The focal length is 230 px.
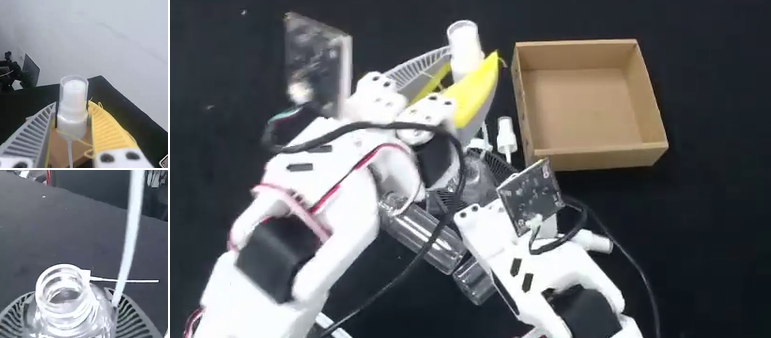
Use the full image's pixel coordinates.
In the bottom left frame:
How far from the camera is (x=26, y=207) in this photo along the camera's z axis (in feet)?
1.484

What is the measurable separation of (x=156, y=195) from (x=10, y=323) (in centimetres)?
81.7

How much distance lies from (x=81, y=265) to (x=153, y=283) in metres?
0.108

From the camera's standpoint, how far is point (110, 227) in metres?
0.411

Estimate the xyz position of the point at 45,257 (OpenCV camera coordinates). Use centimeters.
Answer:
(-5.9, 0.6, 34.9)

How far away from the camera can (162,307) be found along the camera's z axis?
11.66 inches

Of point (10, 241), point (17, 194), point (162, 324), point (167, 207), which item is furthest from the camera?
point (167, 207)

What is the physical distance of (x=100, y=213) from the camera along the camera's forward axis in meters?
0.445

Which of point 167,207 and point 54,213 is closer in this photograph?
point 54,213

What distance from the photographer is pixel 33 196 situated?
485mm

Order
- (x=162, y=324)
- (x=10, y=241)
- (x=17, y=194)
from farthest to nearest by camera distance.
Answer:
(x=17, y=194)
(x=10, y=241)
(x=162, y=324)

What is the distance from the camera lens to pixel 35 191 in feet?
1.652

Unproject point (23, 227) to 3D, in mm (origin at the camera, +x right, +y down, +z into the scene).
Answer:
(-107, -47, 402)

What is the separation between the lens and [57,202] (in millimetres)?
471

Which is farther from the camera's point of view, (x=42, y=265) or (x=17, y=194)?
(x=17, y=194)

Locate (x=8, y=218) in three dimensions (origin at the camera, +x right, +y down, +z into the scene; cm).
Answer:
(-14.2, -6.7, 42.2)

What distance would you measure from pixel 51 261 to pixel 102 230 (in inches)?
4.62

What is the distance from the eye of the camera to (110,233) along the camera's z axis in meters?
0.401

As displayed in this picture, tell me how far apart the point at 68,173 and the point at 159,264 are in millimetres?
572

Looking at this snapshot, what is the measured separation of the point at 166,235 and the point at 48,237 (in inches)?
8.20

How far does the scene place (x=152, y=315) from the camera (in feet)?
0.941

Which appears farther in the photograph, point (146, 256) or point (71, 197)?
point (71, 197)

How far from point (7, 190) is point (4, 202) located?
0.054m
